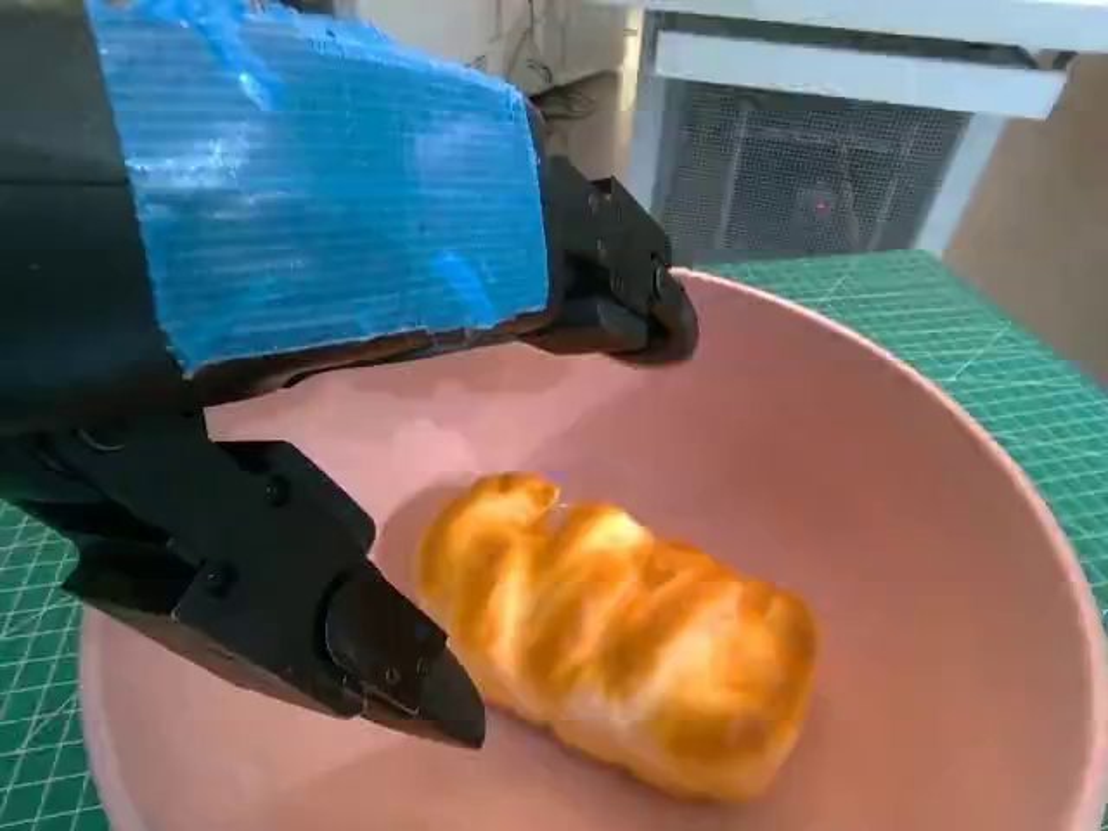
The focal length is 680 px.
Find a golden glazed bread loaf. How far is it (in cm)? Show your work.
Pixel: (663, 662)
Edge pixels: (424, 540), (799, 730)
Size in the image = √((799 - 424)² + (730 - 540)²) = 420 px
True size ≈ 10.4 cm
Depth = focal length · true size / size in the image = 680 · 10.4 / 420 = 16.8 cm
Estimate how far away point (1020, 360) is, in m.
0.38
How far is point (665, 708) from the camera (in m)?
0.15
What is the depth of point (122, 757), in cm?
10.5
